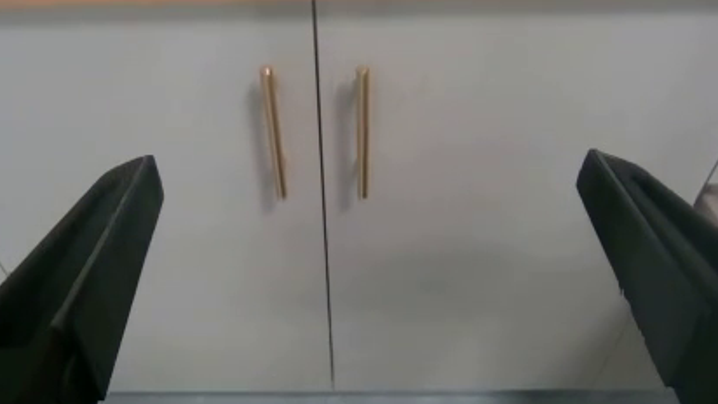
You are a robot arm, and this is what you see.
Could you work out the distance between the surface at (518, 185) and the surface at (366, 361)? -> 36.9 cm.
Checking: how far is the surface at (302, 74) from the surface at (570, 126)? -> 25.9 cm.
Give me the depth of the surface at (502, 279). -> 70.9 cm.
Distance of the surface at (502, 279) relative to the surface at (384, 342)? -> 19.2 cm.
